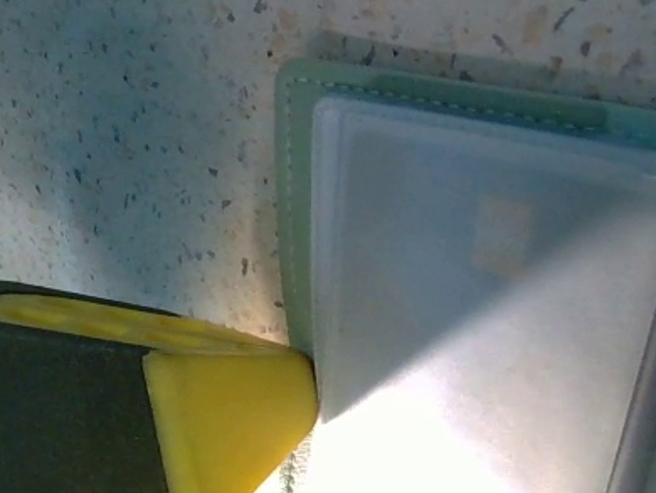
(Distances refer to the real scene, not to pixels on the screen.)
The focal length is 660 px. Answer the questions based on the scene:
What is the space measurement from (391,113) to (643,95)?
0.123ft

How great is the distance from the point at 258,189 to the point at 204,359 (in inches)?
1.70

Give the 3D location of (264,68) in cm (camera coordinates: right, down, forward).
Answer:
(-1.2, -3.4, 13.2)

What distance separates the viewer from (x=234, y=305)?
0.510 ft

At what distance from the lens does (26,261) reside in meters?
0.235

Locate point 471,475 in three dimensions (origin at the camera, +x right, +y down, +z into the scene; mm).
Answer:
(24, 38, 106)

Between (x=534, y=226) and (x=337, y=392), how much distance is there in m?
0.056

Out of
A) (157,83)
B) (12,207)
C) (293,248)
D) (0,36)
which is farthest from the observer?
(12,207)

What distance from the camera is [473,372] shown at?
0.101 m

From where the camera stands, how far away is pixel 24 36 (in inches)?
7.83

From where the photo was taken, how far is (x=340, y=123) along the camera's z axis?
11.2 cm

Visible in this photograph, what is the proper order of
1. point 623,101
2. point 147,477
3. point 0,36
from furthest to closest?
point 0,36 > point 147,477 > point 623,101

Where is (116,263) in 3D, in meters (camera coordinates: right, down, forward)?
(-0.058, 0.005, 0.190)

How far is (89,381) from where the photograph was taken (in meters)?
0.103

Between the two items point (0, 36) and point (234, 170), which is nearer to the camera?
point (234, 170)

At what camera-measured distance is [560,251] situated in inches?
3.39

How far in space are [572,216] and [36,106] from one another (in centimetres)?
17.1

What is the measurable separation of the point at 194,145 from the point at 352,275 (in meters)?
0.057

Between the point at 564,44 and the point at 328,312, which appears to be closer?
the point at 564,44

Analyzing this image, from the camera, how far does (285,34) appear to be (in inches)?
4.97

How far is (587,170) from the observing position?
8.2 cm

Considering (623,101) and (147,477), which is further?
(147,477)

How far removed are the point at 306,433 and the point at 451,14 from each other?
3.18 inches
